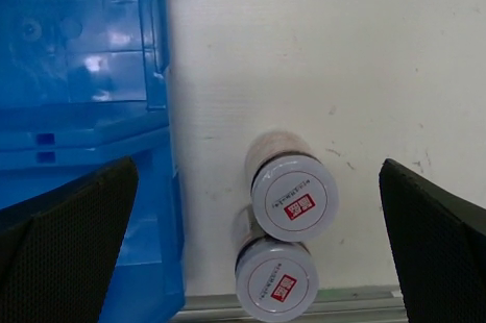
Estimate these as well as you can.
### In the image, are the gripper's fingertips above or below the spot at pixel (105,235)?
Above

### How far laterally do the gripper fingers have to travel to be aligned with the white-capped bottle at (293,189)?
Right 1.9 centimeters

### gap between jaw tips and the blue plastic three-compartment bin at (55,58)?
26.7 centimeters

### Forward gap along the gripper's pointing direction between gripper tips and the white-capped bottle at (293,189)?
6.2 centimeters

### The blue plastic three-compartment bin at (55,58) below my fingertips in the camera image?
No

